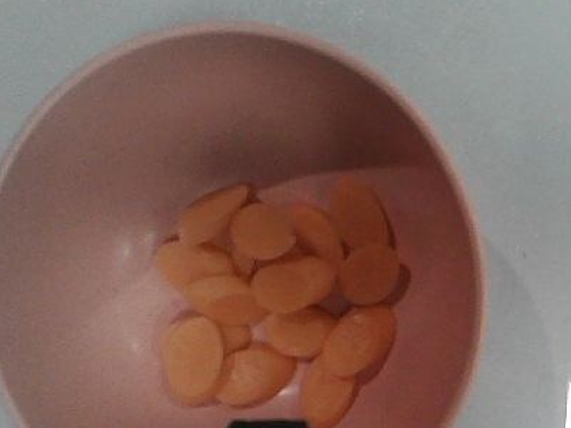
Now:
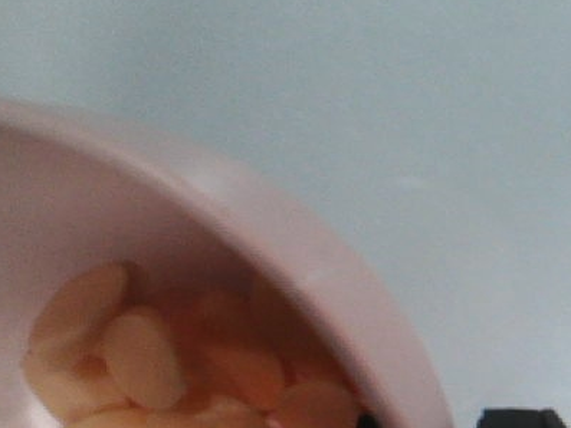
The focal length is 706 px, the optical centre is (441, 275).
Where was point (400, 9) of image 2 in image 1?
out of view
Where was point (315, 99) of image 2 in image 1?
out of view
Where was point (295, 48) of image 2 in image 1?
out of view
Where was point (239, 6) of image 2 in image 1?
out of view
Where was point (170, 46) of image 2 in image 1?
out of view
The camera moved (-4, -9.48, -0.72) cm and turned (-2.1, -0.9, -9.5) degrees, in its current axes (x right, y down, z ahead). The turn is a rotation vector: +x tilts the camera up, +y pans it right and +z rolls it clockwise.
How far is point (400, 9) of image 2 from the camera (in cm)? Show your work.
Match in image 1: out of view, so can't triangulate
Depth by eye ≈ 23.7 cm
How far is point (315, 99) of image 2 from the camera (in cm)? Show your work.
Match in image 1: out of view, so can't triangulate
Depth by eye ≈ 24.2 cm
